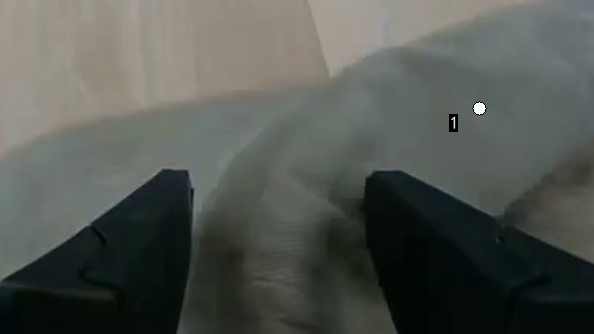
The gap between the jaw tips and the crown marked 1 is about 8.2 cm.
